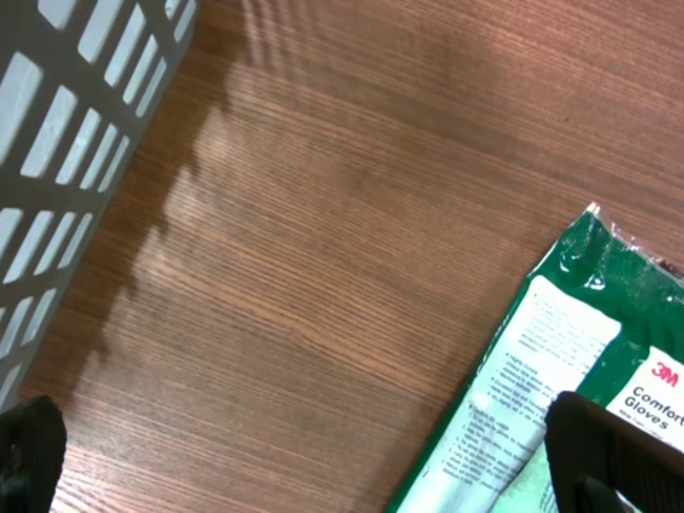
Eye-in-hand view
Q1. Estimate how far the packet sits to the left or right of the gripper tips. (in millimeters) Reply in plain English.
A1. 164 millimeters right, more or less.

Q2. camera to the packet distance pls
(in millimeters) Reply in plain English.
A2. Close to 245 millimeters.

